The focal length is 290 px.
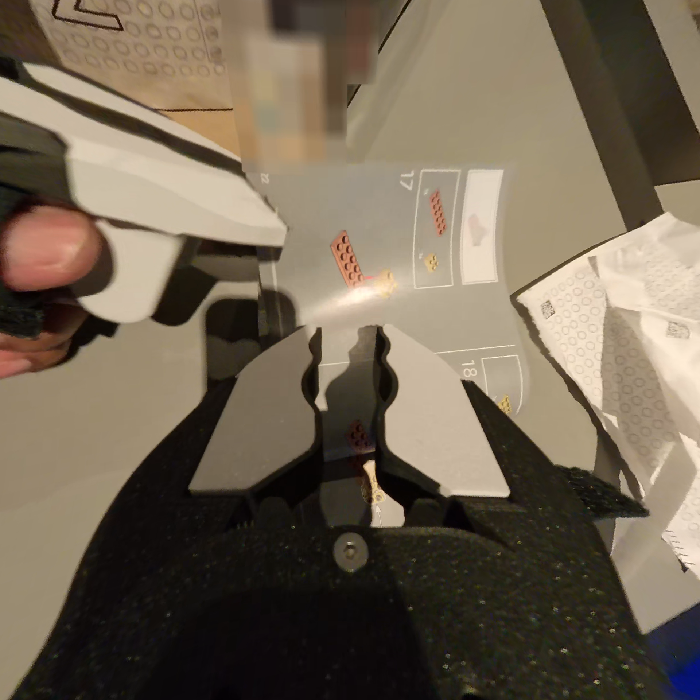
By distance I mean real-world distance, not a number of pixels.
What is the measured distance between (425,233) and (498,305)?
0.230 feet

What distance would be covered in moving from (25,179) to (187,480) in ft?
0.26

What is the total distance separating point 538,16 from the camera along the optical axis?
0.26 m

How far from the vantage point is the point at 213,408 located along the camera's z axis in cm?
8.3

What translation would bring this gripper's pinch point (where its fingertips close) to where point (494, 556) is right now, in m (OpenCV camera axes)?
(0.024, 0.044, -0.094)

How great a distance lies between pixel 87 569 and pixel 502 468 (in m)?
0.08

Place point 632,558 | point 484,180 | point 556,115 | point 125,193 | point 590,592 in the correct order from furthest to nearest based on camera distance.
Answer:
point 556,115 > point 484,180 > point 632,558 > point 125,193 > point 590,592

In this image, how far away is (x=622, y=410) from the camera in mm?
196

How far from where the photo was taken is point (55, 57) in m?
0.15

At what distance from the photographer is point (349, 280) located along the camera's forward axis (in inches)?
6.81

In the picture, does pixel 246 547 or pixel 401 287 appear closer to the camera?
pixel 246 547

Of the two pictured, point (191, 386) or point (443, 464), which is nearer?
point (443, 464)

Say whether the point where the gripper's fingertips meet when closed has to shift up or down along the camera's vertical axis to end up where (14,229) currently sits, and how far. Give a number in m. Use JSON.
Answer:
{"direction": "up", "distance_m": 0.021}

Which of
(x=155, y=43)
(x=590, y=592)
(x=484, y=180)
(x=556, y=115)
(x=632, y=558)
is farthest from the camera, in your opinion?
(x=556, y=115)

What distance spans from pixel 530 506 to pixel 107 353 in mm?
197

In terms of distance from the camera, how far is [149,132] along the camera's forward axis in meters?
0.10

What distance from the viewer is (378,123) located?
21.4 centimetres

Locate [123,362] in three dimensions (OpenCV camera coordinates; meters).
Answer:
(-0.123, 0.007, 0.159)

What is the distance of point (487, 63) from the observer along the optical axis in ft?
0.80

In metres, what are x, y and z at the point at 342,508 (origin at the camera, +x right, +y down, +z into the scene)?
(-0.004, 0.088, 0.164)

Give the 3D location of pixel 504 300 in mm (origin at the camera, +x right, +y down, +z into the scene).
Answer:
(107, -34, 203)

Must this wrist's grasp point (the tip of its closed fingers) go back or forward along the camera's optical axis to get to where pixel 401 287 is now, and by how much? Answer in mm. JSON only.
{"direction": "forward", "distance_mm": 36}

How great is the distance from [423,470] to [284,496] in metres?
0.03

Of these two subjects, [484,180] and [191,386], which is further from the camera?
[484,180]

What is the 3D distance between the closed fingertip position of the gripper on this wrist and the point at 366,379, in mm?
35

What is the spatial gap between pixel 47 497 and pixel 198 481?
146 mm

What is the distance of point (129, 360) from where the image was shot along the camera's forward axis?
16.0cm
